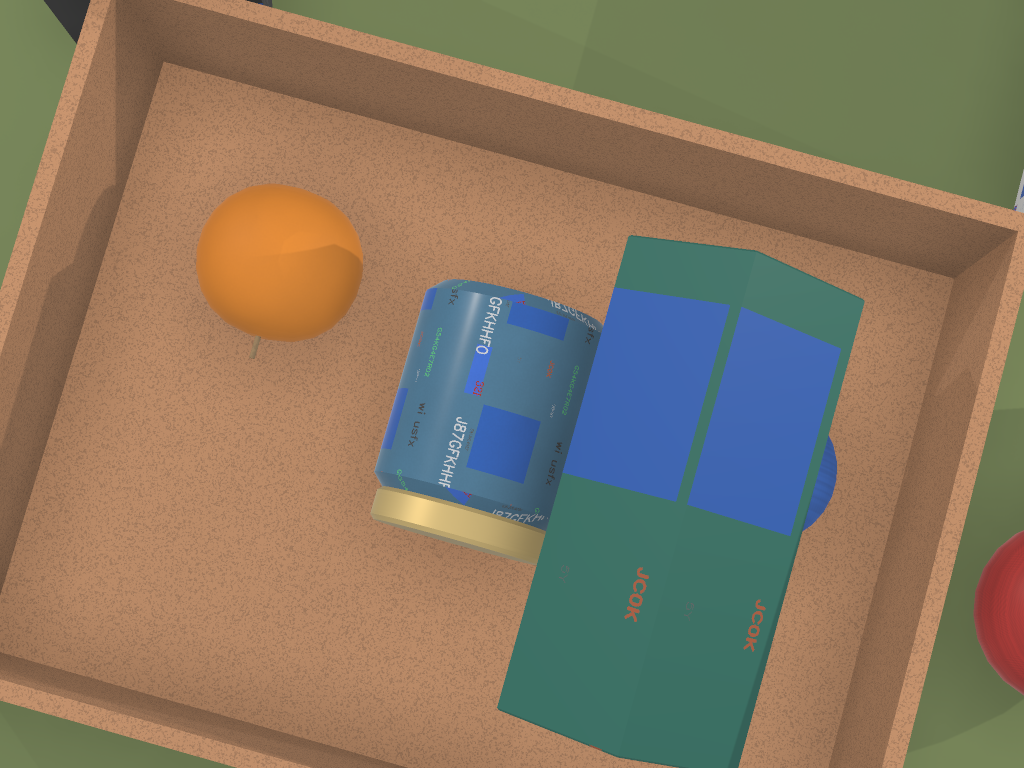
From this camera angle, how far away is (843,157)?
941 mm

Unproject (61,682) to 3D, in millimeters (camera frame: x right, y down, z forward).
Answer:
(-192, 127, 850)

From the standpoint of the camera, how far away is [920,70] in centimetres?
94.6

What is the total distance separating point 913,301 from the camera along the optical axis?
930 millimetres

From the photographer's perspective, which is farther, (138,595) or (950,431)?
(138,595)

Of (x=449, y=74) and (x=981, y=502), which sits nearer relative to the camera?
(x=449, y=74)

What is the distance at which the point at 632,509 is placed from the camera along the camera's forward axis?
0.792 metres

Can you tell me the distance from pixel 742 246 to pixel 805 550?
144mm

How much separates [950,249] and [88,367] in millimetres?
395

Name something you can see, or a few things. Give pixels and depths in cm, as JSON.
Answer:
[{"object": "box", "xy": [681, 504], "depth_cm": 77.4}]

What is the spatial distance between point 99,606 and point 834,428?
34.7 cm

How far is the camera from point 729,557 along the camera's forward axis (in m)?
0.793

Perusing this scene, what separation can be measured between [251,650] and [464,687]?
0.098 meters

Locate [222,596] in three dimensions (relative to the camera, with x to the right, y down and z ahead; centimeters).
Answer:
(-13.2, 9.7, 91.4)

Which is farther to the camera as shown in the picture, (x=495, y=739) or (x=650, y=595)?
(x=495, y=739)

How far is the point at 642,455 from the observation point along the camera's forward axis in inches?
31.30

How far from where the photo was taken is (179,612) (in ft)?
2.995

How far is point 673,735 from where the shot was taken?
0.786 metres
